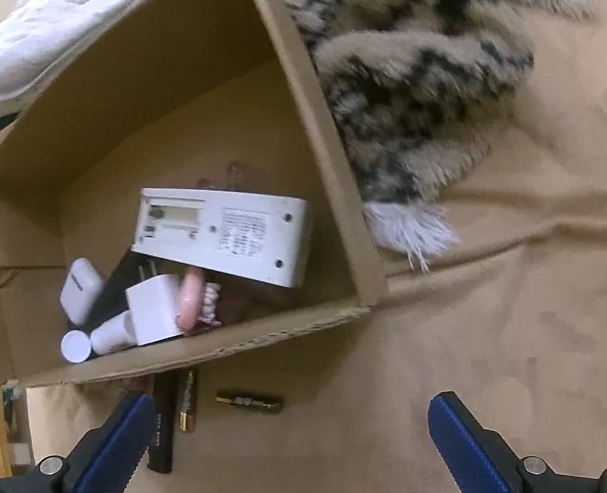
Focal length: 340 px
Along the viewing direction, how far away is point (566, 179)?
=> 15.9 cm
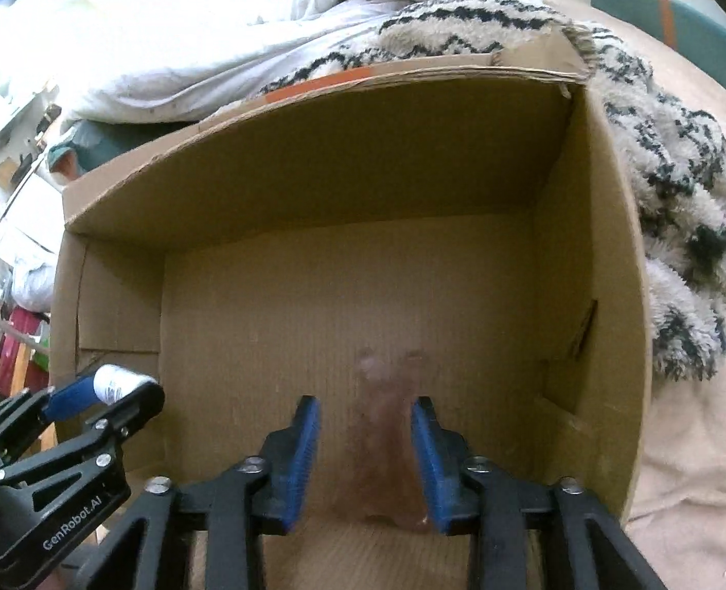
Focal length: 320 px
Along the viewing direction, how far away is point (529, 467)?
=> 12.8 cm
